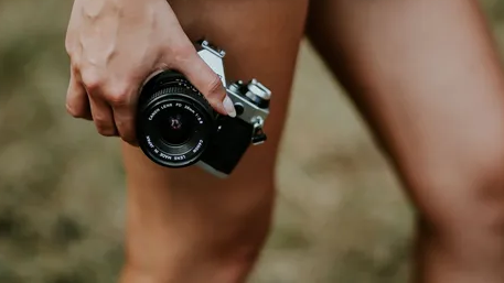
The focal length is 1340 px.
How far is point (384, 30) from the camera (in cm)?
121.1
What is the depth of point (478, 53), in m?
1.21
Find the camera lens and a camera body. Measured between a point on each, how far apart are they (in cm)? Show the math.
Camera lens: pixel (173, 120), depth ≈ 104.0 cm
Camera body: pixel (197, 121), depth ≈ 104.5 cm
Difference across the image ≈ 1.9 cm
Depth difference = 104.5 − 104.0 = 0.5 cm
Distance = √(difference across the image² + depth difference²) = √(1.9² + 0.5²) = 2.0 cm
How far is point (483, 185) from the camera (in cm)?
118.3
